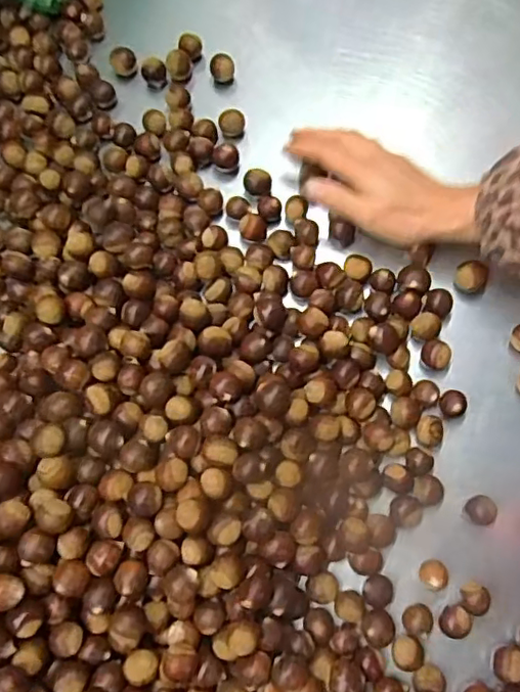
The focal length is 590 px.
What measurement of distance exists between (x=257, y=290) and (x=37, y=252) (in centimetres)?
17.7

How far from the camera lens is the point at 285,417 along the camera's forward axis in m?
0.426

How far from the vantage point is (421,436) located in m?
0.435

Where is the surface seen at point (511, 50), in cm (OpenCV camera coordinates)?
(22.8, -26.4, 53.3)

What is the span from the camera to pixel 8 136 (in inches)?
21.10

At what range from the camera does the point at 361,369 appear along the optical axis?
1.485 ft

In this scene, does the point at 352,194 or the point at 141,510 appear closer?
the point at 141,510

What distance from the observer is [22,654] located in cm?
37.0

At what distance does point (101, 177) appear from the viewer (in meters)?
0.516

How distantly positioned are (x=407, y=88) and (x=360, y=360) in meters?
0.259

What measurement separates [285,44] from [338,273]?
0.239 meters

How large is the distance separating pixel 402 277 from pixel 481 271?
0.061 m

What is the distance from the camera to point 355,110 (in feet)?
1.778

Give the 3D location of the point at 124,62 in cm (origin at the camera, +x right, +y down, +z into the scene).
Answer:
(-12.0, -25.4, 55.2)

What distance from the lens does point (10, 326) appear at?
0.466 meters

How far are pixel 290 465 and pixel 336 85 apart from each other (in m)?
0.349

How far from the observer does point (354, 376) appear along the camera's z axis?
43.9 cm

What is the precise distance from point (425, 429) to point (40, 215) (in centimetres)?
34.9

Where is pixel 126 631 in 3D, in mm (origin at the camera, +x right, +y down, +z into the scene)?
(-83, 182, 375)
